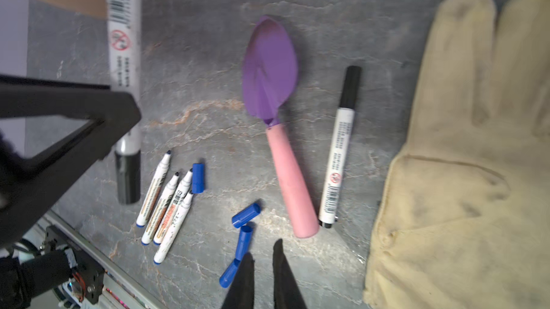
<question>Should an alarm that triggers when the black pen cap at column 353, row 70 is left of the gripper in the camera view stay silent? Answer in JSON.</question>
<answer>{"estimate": "yes"}</answer>
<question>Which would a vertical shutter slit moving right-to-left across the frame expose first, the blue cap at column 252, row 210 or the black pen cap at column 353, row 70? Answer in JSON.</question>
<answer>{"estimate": "the black pen cap"}</answer>
